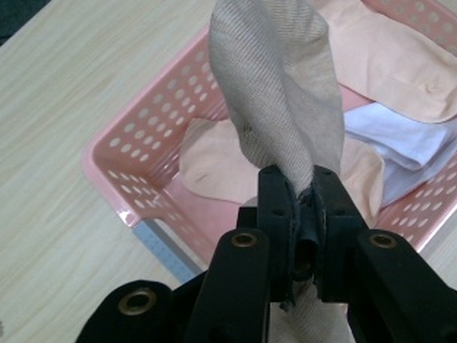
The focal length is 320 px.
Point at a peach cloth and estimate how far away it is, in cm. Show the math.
Pixel: (394, 67)
Endpoints: (366, 95), (403, 25)
Span in pixels = sqrt((403 - 366)^2 + (95 - 25)^2) = 79 px
Actual span: about 7.7 cm
Depth = focal length * actual span / span in pixels = 320 * 7.7 / 79 = 31.2 cm
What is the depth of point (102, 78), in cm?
32.0
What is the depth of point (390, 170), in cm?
27.1
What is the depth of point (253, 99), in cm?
9.1
